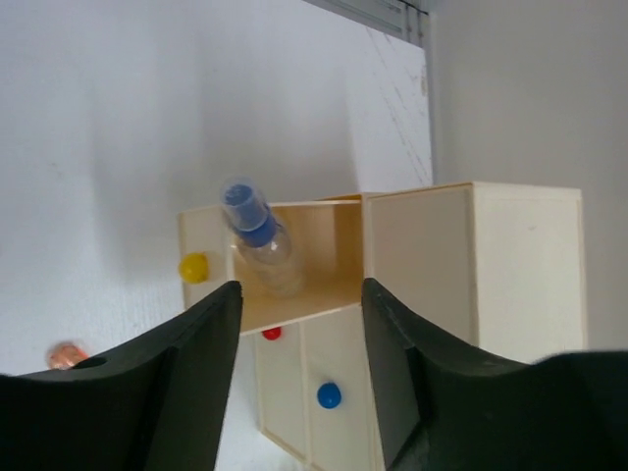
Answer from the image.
measured depth of the blue-capped bottle @ 256,235:
21 cm
the open drawer @ 329,244 camera distance:
34 cm
pixel 141,232 depth estimate:
32 cm
further back: pixel 394,45 or the desk @ 118,118:
Pixel 394,45
